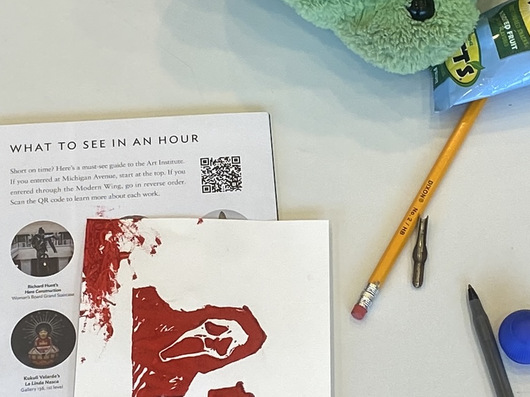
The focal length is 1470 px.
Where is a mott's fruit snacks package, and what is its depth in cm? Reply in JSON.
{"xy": [516, 48], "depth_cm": 85.3}
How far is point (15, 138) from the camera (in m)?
0.85
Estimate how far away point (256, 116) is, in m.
0.87
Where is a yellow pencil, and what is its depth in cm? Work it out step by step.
Location: (417, 207)
Endpoints: (355, 316), (479, 99)
Size in pixels = √((479 − 355)² + (316 − 99)²) = 250 px
Real size ≈ 14.4 cm
Depth = focal length × real size ÷ size in pixels = 1470 × 14.4 ÷ 250 = 84.7 cm
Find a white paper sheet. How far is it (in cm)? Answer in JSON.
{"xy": [205, 384], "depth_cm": 80.4}
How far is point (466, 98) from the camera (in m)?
0.85
